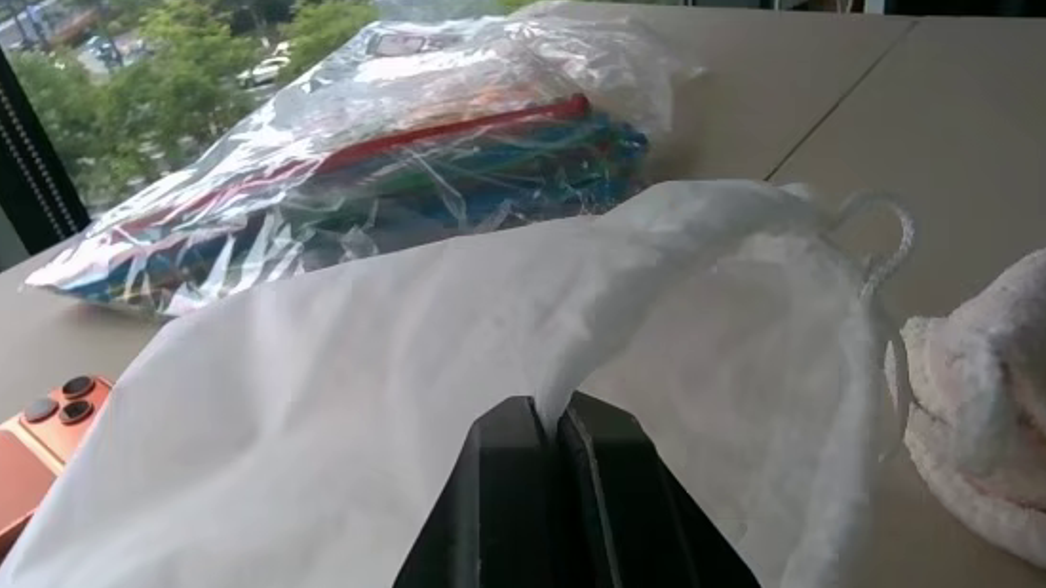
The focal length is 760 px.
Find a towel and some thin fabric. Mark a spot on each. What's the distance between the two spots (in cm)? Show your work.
Towel: at (995, 370), depth: about 21.7 cm
Thin fabric: at (432, 132), depth: about 40.6 cm
Offset across the image: about 21.5 cm
Depth offset = 40.6 - 21.7 = 18.9 cm
Straight-line distance = sqrt(offset across the image^2 + depth offset^2) = sqrt(21.5^2 + 18.9^2) = 28.6 cm
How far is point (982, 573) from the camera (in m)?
0.216
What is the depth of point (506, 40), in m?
0.521
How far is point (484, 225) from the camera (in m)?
0.391
